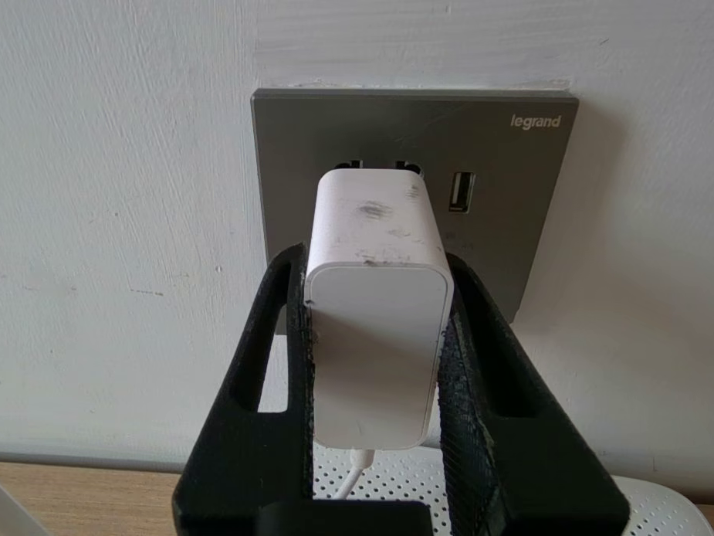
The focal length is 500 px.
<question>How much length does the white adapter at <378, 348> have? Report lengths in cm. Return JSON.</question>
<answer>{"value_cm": 7.2}</answer>
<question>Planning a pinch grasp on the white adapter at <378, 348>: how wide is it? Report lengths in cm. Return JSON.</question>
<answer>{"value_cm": 3.0}</answer>
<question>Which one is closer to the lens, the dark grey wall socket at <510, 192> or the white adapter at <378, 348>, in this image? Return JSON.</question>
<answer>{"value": "white adapter"}</answer>
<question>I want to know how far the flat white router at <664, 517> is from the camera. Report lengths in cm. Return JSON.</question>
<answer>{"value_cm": 19.7}</answer>
